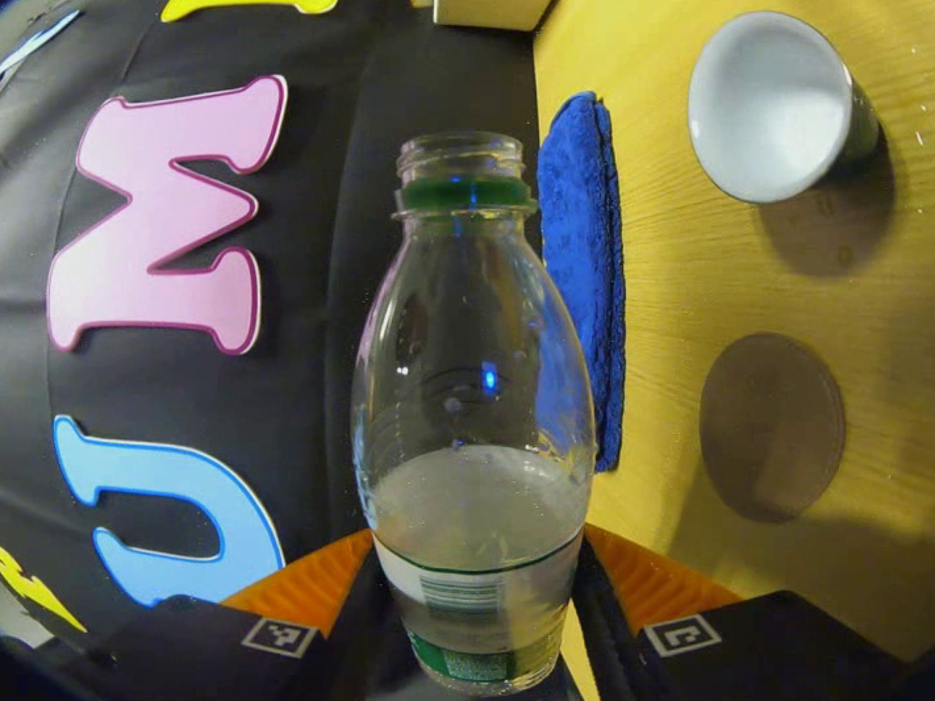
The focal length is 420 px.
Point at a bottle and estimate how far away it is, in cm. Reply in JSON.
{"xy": [472, 391], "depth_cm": 8.0}
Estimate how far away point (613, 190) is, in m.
0.286
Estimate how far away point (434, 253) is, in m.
0.084
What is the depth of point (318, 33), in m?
0.362
